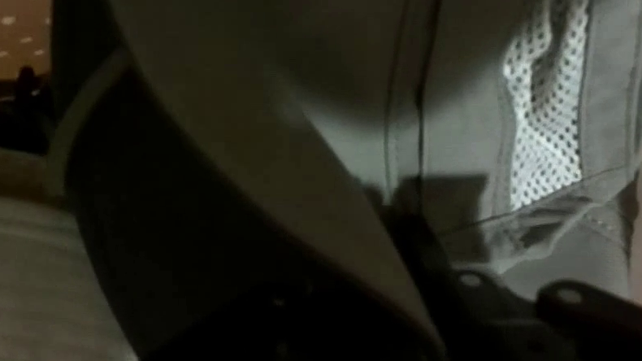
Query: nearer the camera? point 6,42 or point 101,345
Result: point 101,345
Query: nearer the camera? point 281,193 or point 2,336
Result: point 281,193
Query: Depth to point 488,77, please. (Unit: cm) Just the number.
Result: 16.6
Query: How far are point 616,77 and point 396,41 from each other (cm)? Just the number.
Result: 6.7
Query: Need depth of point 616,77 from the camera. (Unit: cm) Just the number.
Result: 17.6
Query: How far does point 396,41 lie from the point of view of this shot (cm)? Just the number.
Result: 15.7
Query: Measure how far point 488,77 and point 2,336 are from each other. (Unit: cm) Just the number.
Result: 14.9
